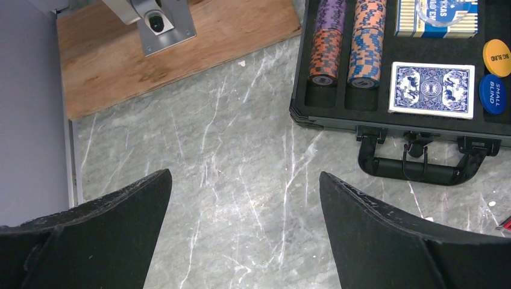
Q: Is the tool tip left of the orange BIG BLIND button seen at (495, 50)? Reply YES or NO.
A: YES.
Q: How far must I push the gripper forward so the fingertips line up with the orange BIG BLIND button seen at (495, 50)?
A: 8.3 in along the approach axis.
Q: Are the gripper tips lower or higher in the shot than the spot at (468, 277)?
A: In the shot, the gripper tips appear higher than the spot at (468, 277).
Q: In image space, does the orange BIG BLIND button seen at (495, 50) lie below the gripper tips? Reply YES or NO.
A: NO.
